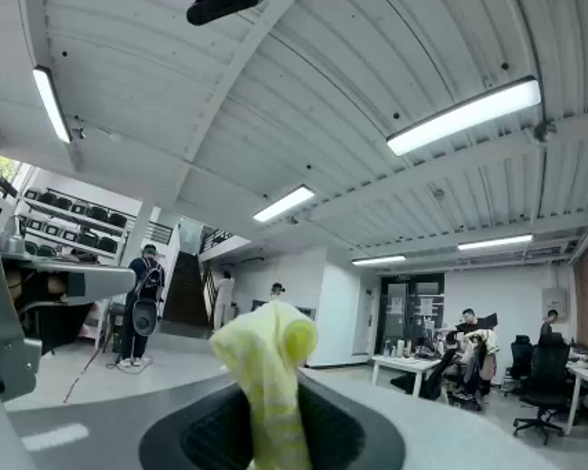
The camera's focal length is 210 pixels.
Operator: What is the Euclidean distance between pixel (x=330, y=76) and pixel (x=285, y=257)? [feet] Number only.
Robot: 14.6
Operator: How far does pixel (x=446, y=375) lie from the point of view of this shot? [feet] Number only.
Robot: 7.8
Operator: What depth does the camera see pixel (x=285, y=257) at? [feet] Number only.
Robot: 18.1
Operator: i need the depth for pixel (x=140, y=197)
[feet] Number only.
Robot: 10.6
Operator: How far is pixel (x=155, y=350) from me, looking through this camera? [feet] Number only.
Robot: 9.1
Operator: Which is further into the scene, pixel (x=246, y=105) or pixel (x=330, y=76)?
Robot: pixel (x=246, y=105)
